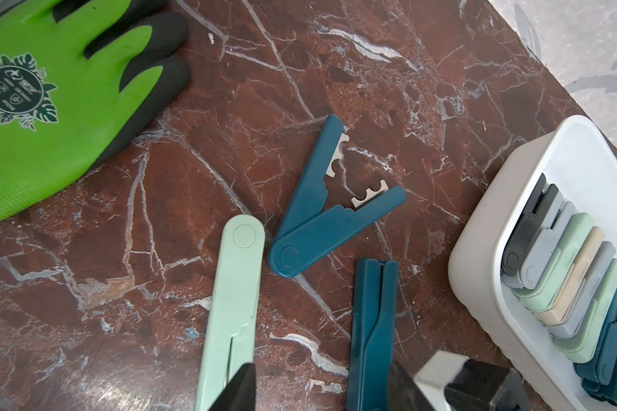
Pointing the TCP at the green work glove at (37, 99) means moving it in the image up.
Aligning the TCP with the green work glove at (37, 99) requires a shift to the left.
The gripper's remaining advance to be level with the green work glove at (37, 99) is 121mm.
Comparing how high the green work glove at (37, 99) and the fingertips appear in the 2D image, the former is higher.
